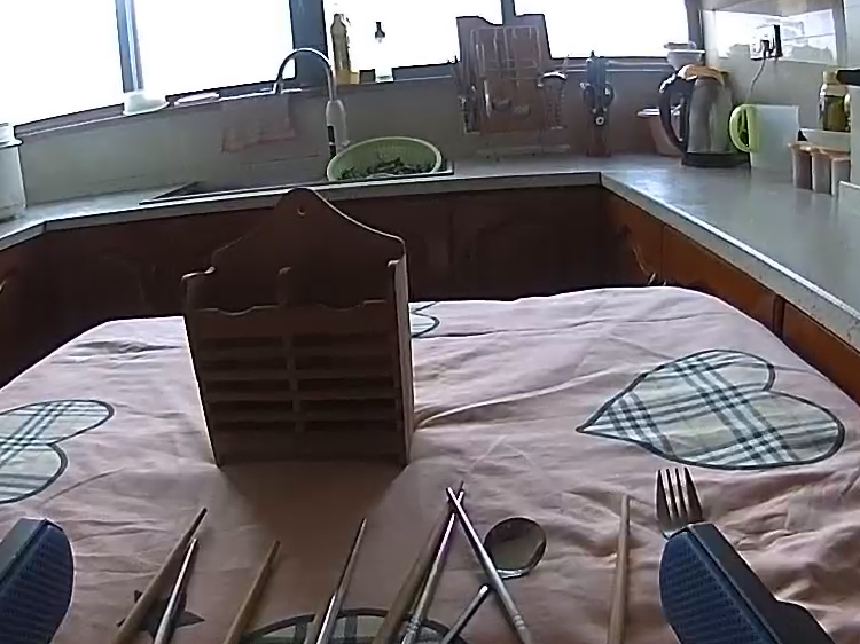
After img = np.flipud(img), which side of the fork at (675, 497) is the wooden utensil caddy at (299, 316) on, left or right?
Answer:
left
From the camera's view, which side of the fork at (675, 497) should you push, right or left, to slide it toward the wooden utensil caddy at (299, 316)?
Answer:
right
